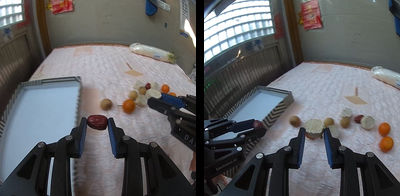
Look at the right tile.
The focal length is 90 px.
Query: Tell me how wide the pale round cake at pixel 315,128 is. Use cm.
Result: 2.6 centimeters
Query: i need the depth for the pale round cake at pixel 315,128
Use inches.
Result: 4.5 inches
